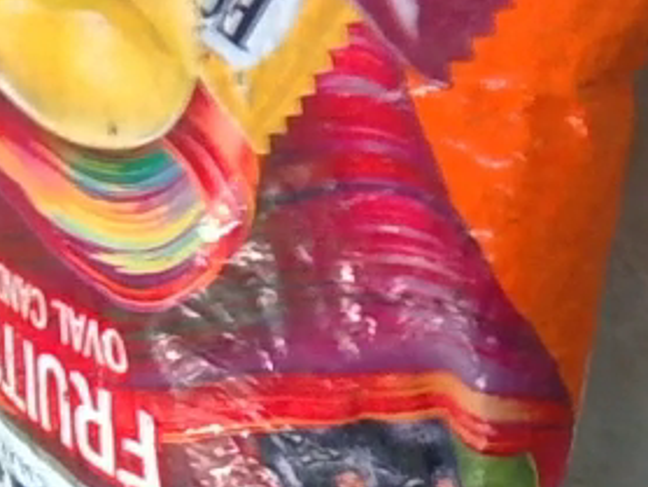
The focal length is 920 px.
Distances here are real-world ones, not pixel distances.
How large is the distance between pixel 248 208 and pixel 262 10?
0.017m

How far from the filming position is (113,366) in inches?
4.00

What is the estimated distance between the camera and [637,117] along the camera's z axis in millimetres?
88

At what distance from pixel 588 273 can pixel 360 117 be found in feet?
0.075

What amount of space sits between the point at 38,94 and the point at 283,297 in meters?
0.040

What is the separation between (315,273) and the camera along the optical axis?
0.081 m

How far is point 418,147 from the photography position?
0.242 feet

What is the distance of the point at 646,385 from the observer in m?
0.085

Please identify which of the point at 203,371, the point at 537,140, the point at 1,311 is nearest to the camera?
the point at 537,140

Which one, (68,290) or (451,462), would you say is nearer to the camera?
(451,462)

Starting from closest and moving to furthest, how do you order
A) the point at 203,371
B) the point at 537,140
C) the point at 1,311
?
1. the point at 537,140
2. the point at 203,371
3. the point at 1,311

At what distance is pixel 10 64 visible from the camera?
10.8 cm

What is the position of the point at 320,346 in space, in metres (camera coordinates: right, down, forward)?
(0.000, 0.009, 0.082)

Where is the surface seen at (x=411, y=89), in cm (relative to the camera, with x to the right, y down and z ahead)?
(0.7, -1.2, 7.4)

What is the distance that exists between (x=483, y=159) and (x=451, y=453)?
25 mm

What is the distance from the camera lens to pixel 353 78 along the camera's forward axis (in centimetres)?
7.6

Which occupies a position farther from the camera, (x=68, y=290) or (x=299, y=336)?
(x=68, y=290)

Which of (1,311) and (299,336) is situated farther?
(1,311)

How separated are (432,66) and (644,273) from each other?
31 mm

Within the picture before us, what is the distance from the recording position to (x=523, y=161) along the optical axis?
70 millimetres

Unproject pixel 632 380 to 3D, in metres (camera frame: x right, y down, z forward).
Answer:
(0.030, 0.013, 0.086)

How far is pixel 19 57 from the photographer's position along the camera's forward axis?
10.6 cm
